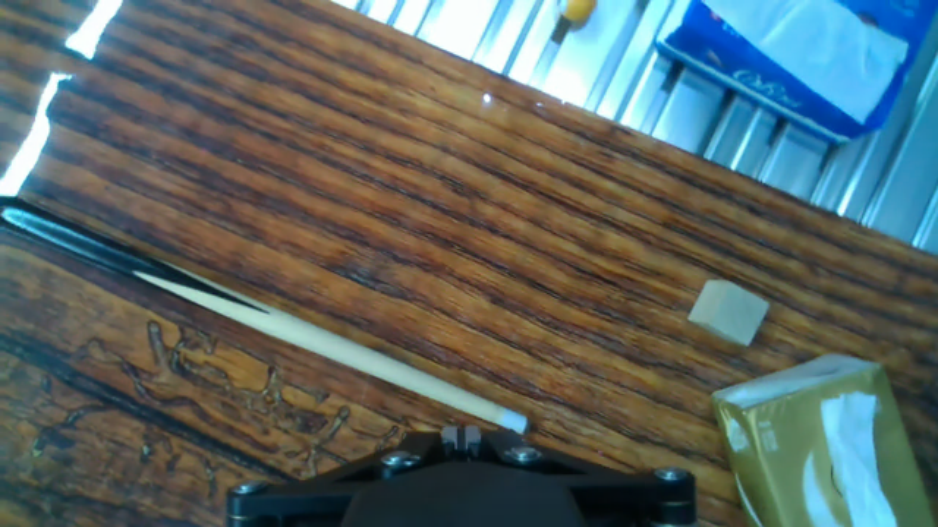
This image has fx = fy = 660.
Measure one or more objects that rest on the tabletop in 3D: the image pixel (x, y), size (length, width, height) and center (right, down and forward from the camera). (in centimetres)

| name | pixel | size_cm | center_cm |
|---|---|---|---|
| small wooden block | [723, 308] | [3.3, 3.3, 3.2] | [16.2, 3.1, 42.1] |

